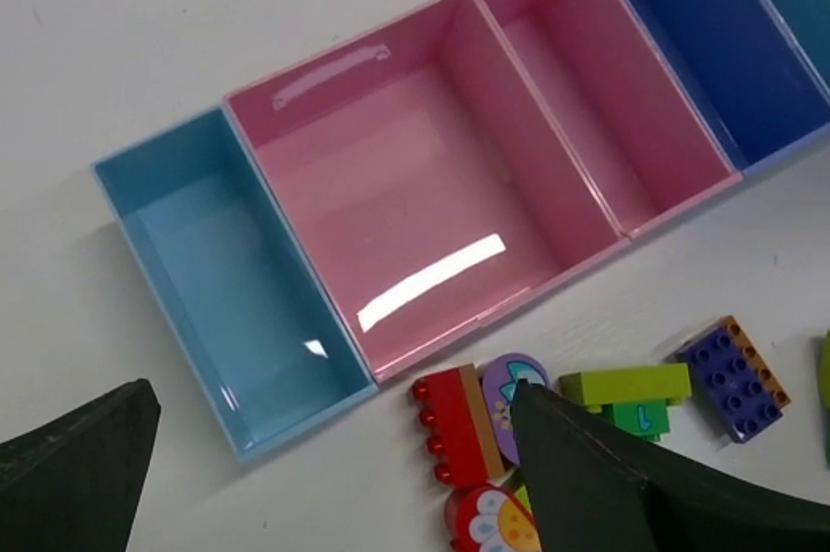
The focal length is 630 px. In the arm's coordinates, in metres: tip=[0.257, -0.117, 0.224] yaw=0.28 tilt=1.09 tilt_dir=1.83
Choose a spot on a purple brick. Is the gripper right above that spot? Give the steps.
Purple brick: pixel (724, 374)
Going straight down, the gripper lands at: (330, 422)
Error right in the image: about 0.231 m
Error up in the image: about 0.027 m
Image right, in the arm's axes = (cos(yaw), sin(yaw)) = (cos(0.28), sin(0.28)) = (0.961, 0.276)
Image up, in the arm's axes = (-sin(yaw), cos(yaw)) = (-0.276, 0.961)
Move = error right * image right + error up * image up = 0.231 * (0.961, 0.276) + 0.027 * (-0.276, 0.961) = (0.215, 0.090) m
Goal = tip + move = (0.257, -0.117) + (0.215, 0.090) = (0.472, -0.027) m
Length of the move = sqrt(0.215^2 + 0.090^2) = 0.233 m
Lined up (within 0.02 m)? 0.233 >= 0.02, so no
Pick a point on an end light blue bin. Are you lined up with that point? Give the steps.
End light blue bin: pixel (277, 363)
Going straight down, the gripper lands at: (330, 422)
Error right in the image: about -0.030 m
Error up in the image: about 0.037 m
Image right, in the arm's axes = (cos(yaw), sin(yaw)) = (cos(0.28), sin(0.28)) = (0.961, 0.276)
Image up, in the arm's axes = (-sin(yaw), cos(yaw)) = (-0.276, 0.961)
Move = error right * image right + error up * image up = -0.030 * (0.961, 0.276) + 0.037 * (-0.276, 0.961) = (-0.039, 0.027) m
Goal = tip + move = (0.257, -0.117) + (-0.039, 0.027) = (0.218, -0.090) m
Length of the move = sqrt((-0.039)^2 + 0.027^2) = 0.047 m
Lined up (within 0.02 m)? 0.047 >= 0.02, so no
